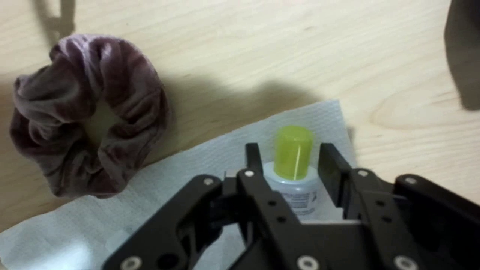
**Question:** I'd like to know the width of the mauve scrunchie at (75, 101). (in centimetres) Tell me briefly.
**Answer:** Edge to edge, the mauve scrunchie at (75, 101) spans 8.8cm.

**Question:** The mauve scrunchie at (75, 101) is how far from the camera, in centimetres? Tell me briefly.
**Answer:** Relative to the camera, the mauve scrunchie at (75, 101) sits at a depth of 14.2cm.

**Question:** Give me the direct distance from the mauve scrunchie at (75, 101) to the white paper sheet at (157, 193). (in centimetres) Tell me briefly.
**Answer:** The distance from the mauve scrunchie at (75, 101) to the white paper sheet at (157, 193) is 8.6cm.

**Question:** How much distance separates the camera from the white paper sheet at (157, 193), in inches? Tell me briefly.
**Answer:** The estimated depth of the white paper sheet at (157, 193) from the camera is 7.8in.

